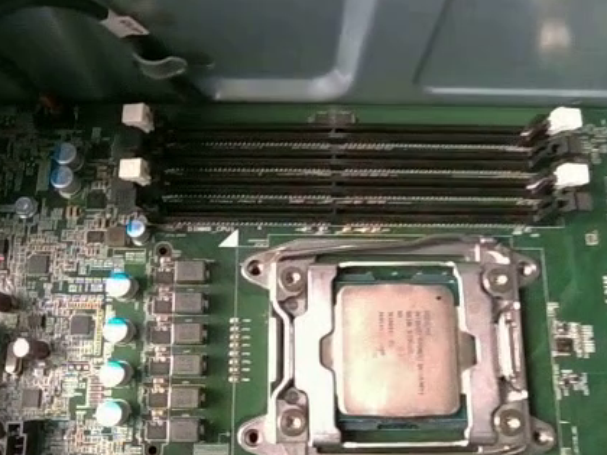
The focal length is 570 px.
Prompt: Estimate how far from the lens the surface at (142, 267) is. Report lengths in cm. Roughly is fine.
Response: 20 cm

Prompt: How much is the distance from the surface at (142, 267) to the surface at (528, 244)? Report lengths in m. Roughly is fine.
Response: 0.14 m

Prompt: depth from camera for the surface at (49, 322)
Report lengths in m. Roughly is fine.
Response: 0.19 m

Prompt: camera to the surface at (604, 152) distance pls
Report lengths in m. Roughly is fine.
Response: 0.21 m

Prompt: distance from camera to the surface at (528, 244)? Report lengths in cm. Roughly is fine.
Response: 20 cm

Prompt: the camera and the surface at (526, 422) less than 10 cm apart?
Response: nope

